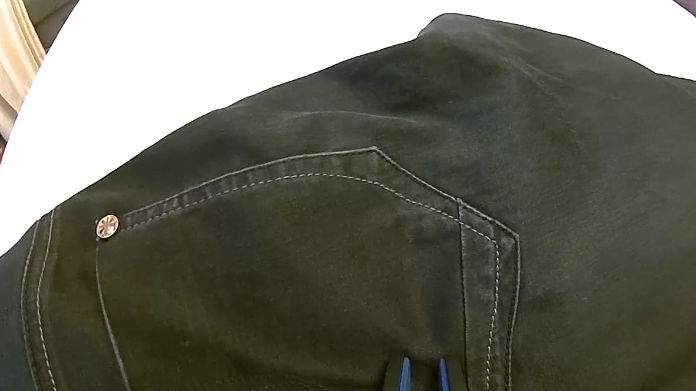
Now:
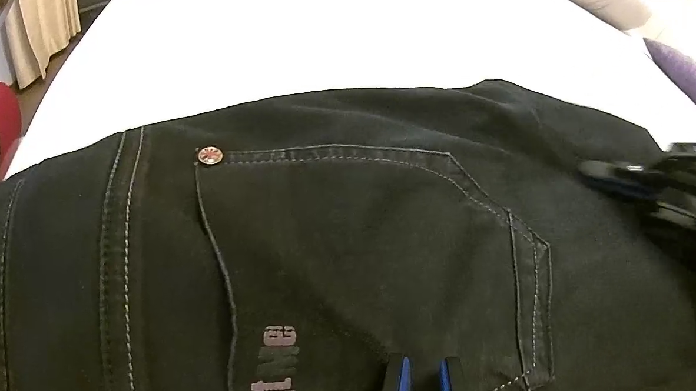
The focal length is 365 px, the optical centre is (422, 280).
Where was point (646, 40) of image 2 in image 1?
out of view
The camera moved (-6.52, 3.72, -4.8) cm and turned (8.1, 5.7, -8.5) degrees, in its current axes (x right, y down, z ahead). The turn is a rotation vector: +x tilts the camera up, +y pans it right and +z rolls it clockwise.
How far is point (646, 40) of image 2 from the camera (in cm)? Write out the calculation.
Match in image 1: out of view, so can't triangulate
Estimated depth ≈ 93.9 cm
